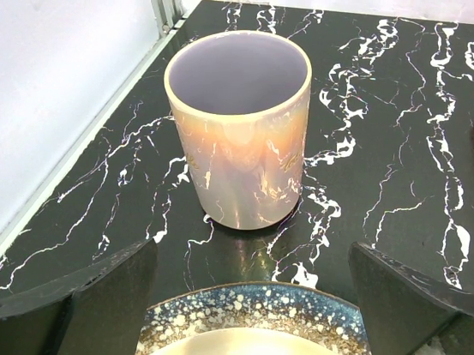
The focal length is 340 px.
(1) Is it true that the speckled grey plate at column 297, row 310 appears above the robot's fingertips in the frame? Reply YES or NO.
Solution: NO
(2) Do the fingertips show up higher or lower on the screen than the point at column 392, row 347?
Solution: higher
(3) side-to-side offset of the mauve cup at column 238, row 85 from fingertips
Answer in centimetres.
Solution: left by 1.3 centimetres
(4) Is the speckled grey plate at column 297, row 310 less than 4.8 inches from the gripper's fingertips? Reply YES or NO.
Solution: YES
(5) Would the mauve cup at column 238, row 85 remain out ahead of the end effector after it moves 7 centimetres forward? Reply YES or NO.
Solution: YES
